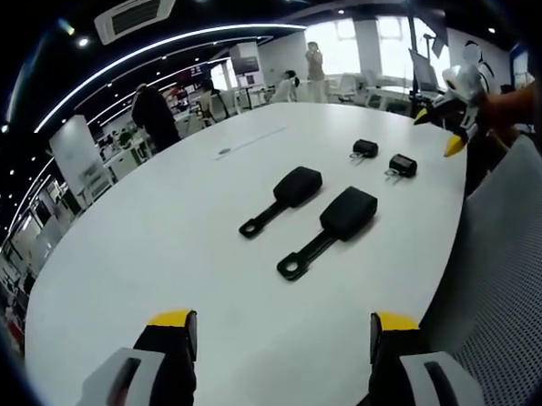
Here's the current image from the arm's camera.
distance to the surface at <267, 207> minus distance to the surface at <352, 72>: -288.9 centimetres
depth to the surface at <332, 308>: 16.8 centimetres
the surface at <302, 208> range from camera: 29.8 centimetres
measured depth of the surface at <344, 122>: 60.7 centimetres
